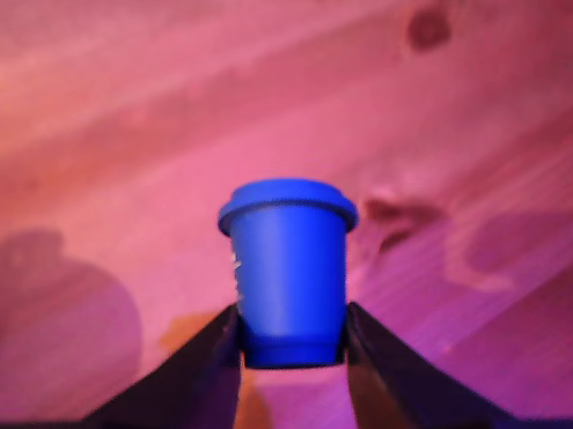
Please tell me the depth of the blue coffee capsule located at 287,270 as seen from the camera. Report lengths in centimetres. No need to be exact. 11 cm
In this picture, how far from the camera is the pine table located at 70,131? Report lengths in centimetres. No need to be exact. 26 cm
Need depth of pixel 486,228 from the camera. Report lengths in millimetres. 242 mm
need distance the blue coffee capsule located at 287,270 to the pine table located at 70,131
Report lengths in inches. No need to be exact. 7 in
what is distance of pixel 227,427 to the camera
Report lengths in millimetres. 114 mm
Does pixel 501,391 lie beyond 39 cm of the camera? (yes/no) No
